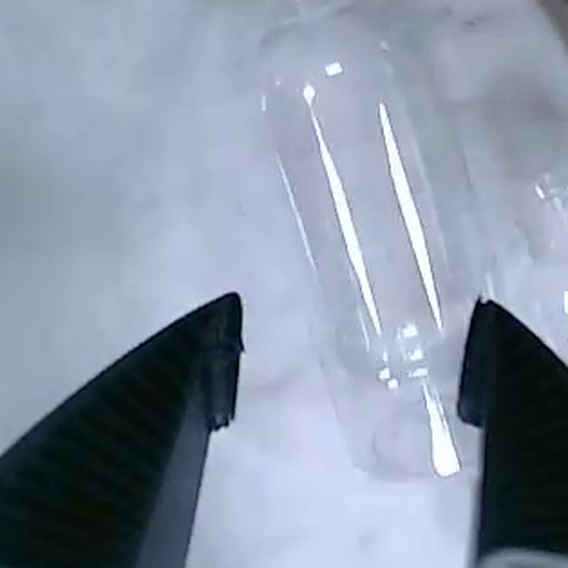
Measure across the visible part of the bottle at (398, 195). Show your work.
Physical span: about 4.2 cm
Endpoints: (298, 220), (465, 180)
Span in pixels = sqrt((465 - 298)^2 + (220 - 180)^2) = 172 px
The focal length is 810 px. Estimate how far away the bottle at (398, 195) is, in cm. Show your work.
Distance from the camera = focal length * physical span / span in pixels = 810 * 4.2 / 172 = 19.8 cm
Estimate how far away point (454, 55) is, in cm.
18.8
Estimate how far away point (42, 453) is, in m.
0.101
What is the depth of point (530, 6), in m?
0.187
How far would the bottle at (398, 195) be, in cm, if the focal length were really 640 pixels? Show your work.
Distance from the camera = focal length * physical span / span in pixels = 640 * 4.2 / 172 = 15.6 cm
